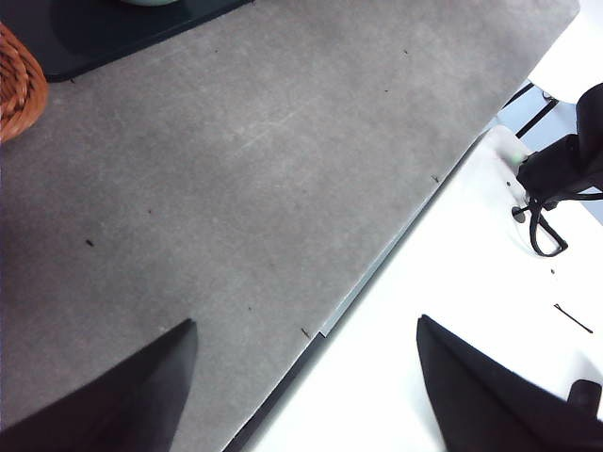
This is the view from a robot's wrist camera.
The forward offset of the wicker basket at (24, 87) from the gripper's fingertips along the approach axis is 13.3 cm.
The lateral offset of the wicker basket at (24, 87) from the gripper fingertips is 15.1 cm to the left.
In gripper coordinates, the vertical delta from the gripper's pointing axis to the wicker basket at (24, 87) is 6.1 cm up.
